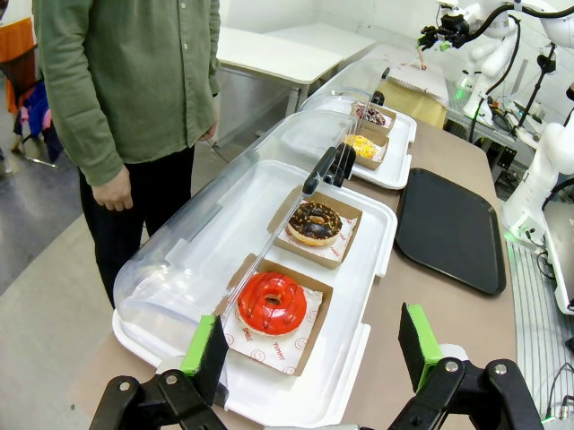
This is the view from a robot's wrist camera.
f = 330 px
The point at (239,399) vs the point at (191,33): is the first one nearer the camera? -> Yep.
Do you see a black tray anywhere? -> Yep.
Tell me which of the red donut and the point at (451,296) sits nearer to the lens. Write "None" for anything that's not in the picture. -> The red donut is nearer the lens.
